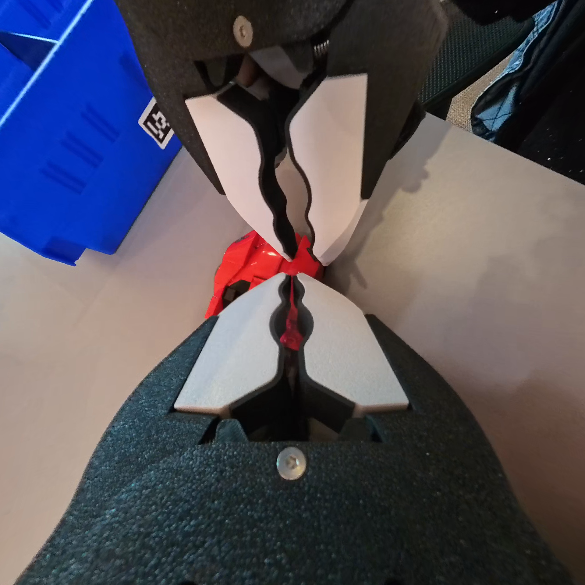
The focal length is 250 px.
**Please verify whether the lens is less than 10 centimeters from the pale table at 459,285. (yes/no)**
No.

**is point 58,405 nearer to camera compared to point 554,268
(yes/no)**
No.

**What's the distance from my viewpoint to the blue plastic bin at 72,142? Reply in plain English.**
16.6 centimeters or so.

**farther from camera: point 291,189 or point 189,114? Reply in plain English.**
Point 291,189 is further.

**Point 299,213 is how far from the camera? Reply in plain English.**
Its depth is about 19.1 centimeters.

